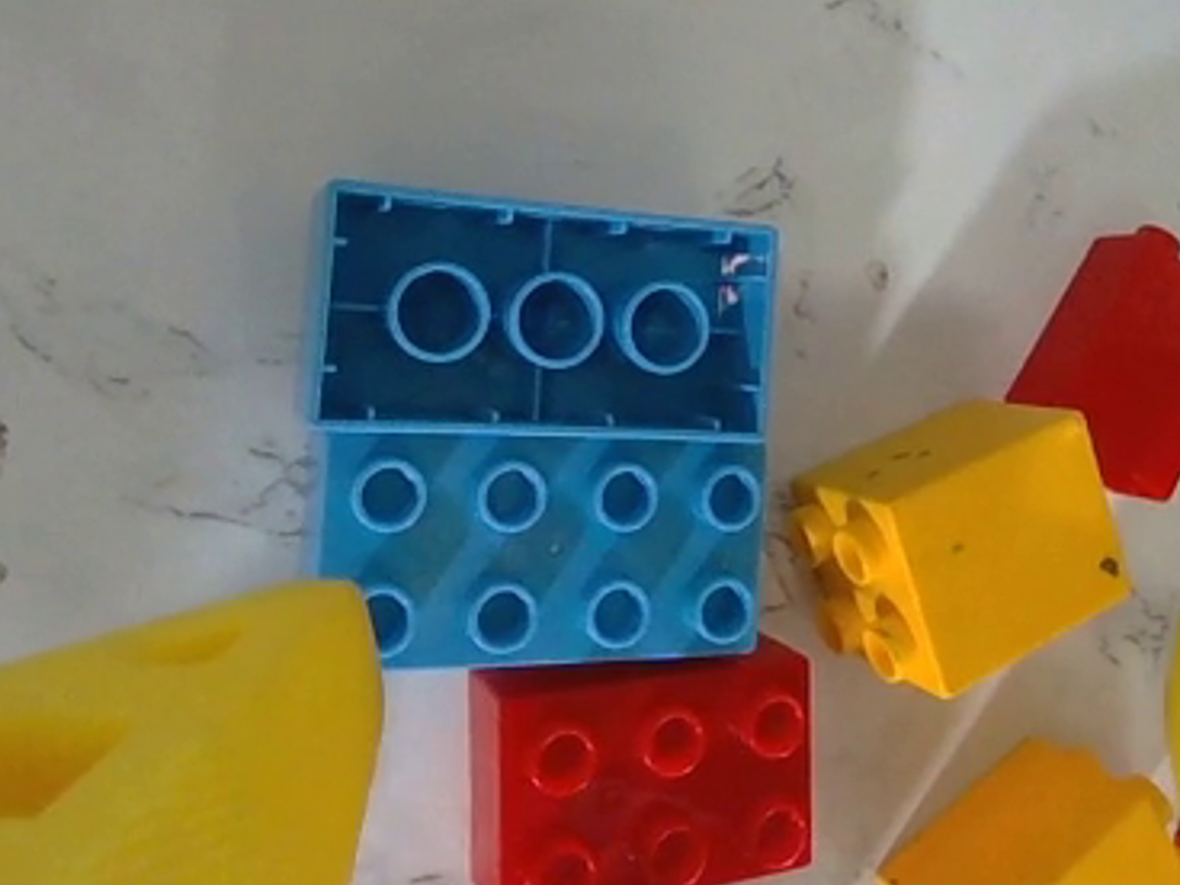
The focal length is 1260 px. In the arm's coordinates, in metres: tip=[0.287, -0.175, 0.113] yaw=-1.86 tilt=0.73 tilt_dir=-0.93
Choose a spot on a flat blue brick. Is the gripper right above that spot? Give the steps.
Flat blue brick: at (543, 415)
Going straight down, the gripper lands at: (495, 509)
Offset right in the image ≈ 0.008 m
Offset up in the image ≈ 0.012 m
Image right, in the arm's axes = (cos(yaw), sin(yaw)) = (cos(-1.86), sin(-1.86)) = (-0.285, -0.958)
Image up, in the arm's axes = (-sin(yaw), cos(yaw)) = (0.958, -0.285)
Move = offset right · image right + offset up · image up = 0.008 · (-0.285, -0.958) + 0.012 · (0.958, -0.285) = (0.009, -0.011) m
Target = tip + move = (0.287, -0.175) + (0.009, -0.011) = (0.296, -0.186) m
Distance to move = √(0.009² + (-0.011)²) = 0.014 m
Lined up (within 0.02 m)? 0.014 < 0.02, so yes
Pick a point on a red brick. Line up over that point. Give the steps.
Red brick: at (639, 780)
Going straight down, the gripper lands at: (495, 509)
Offset right in the image ≈ 0.021 m
Offset up in the image ≈ -0.040 m
Image right, in the arm's axes = (cos(yaw), sin(yaw)) = (cos(-1.86), sin(-1.86)) = (-0.285, -0.958)
Image up, in the arm's axes = (-sin(yaw), cos(yaw)) = (0.958, -0.285)
Move = offset right · image right + offset up · image up = 0.021 · (-0.285, -0.958) + (-0.040) · (0.958, -0.285) = (-0.044, -0.009) m
Target = tip + move = (0.287, -0.175) + (-0.044, -0.009) = (0.243, -0.184) m
Distance to move = √((-0.044)² + (-0.009)²) = 0.045 m
Already lined up (within 0.02 m)? 0.045 ≥ 0.02, so no
